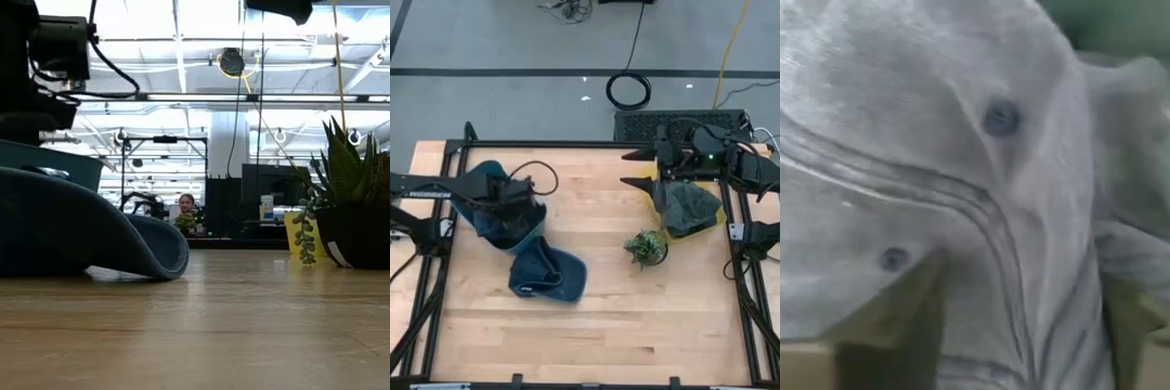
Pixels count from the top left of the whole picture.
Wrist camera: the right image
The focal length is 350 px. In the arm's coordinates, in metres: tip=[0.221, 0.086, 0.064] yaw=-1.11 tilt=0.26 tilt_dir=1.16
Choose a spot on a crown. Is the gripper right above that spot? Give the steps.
Crown: pixel (988, 249)
Going straight down, the gripper lands at: (990, 259)
Offset right in the picture ~ 0.001 m
Offset up in the picture ~ 0.008 m
Picture right, in the arm's axes = (cos(yaw), sin(yaw)) = (cos(-1.11), sin(-1.11)) = (0.445, -0.896)
Picture up, in the arm's axes = (-sin(yaw), cos(yaw)) = (0.896, 0.445)
Move = offset right * picture right + offset up * picture up = 0.001 * (0.445, -0.896) + 0.008 * (0.896, 0.445) = (0.008, 0.003) m
Target = tip + move = (0.221, 0.086) + (0.008, 0.003) = (0.229, 0.089) m
Distance to move = sqrt(0.008**2 + 0.003**2) = 0.009 m
Lined up (within 0.02 m)? 0.009 < 0.02, so yes
